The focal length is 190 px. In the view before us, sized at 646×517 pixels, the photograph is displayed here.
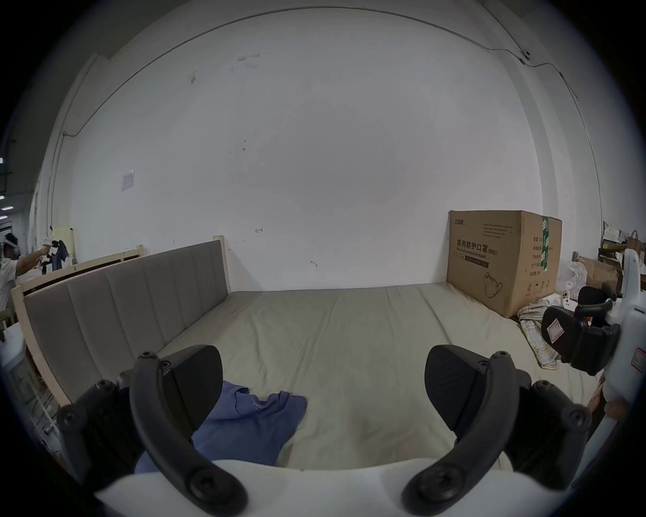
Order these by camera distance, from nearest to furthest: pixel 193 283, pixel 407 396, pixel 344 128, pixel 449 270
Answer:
pixel 407 396 < pixel 193 283 < pixel 344 128 < pixel 449 270

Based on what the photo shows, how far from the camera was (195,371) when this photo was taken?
62mm

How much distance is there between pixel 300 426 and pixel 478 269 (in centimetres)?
109.2

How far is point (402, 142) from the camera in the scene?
1.002 meters

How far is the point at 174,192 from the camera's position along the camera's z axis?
1.071 metres

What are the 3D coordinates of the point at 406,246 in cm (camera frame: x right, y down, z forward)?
(52.8, -8.0, 114.0)

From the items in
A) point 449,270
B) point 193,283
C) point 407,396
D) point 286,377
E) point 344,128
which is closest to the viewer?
point 407,396

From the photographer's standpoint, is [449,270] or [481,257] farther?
[449,270]

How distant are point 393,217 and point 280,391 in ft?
3.494

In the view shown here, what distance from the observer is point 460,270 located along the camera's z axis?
1005mm

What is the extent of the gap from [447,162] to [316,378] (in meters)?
1.422

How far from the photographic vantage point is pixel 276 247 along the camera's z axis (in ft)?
3.770

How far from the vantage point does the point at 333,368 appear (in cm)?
50.1

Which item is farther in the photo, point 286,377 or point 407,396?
point 286,377

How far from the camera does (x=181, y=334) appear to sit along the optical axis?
640 mm

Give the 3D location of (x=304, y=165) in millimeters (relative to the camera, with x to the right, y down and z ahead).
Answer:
(-111, -563, 1051)

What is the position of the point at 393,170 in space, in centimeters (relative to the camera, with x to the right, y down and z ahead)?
(42.9, -54.9, 104.6)

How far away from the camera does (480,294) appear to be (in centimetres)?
80.7

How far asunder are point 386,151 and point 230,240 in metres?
1.134

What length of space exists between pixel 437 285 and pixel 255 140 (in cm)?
150.2

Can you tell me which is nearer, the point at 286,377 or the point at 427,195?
the point at 286,377

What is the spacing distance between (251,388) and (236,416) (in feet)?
0.352

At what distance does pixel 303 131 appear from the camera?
1005 mm
